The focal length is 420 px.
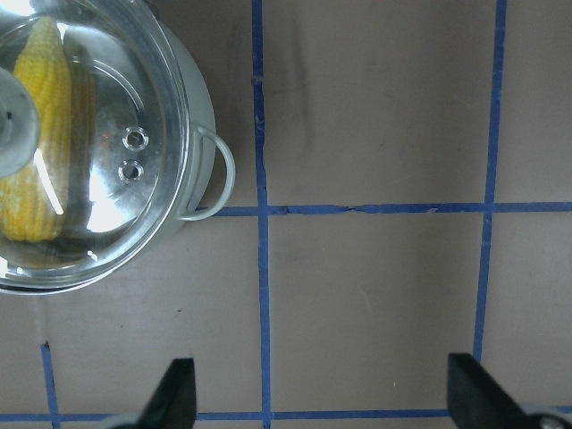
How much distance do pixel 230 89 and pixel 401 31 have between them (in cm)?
17.6

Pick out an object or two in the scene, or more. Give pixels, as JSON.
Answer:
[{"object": "lid", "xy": [134, 206]}]

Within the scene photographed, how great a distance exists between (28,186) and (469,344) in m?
0.466

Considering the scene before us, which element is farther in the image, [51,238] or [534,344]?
[534,344]

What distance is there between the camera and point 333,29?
0.401 metres

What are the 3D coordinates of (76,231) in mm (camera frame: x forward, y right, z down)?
(360, -183, 13)

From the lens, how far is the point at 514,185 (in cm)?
43.2

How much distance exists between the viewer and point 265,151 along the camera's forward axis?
42.4cm

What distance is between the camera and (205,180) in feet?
1.247

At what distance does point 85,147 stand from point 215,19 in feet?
0.567

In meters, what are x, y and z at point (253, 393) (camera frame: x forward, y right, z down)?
(0.476, -0.039, 0.204)

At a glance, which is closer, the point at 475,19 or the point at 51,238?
the point at 51,238

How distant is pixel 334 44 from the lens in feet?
1.325

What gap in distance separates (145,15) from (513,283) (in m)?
0.437

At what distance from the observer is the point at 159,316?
457 millimetres

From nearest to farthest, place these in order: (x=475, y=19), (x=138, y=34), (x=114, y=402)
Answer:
(x=138, y=34) → (x=475, y=19) → (x=114, y=402)

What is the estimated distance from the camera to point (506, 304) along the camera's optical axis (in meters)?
0.456

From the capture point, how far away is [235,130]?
42.0cm
